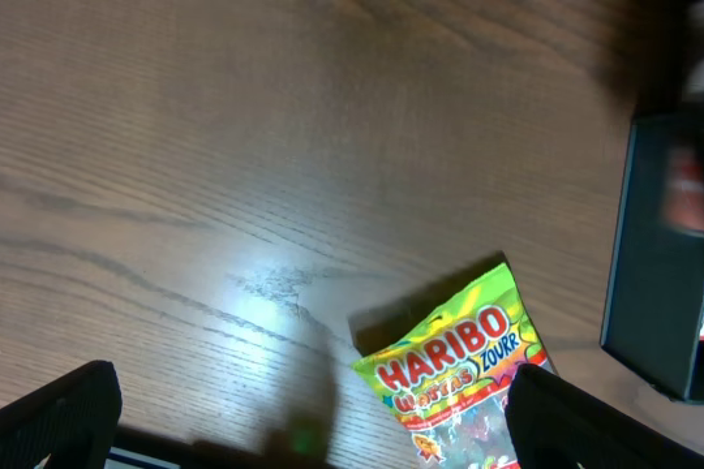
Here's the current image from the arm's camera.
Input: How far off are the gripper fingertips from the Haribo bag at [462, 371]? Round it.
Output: I'd put it at 27 cm.
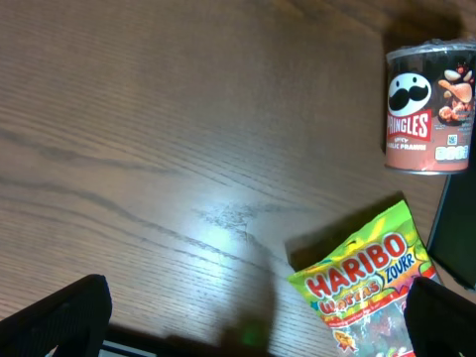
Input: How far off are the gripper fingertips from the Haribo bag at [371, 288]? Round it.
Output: I'd put it at 27 cm.
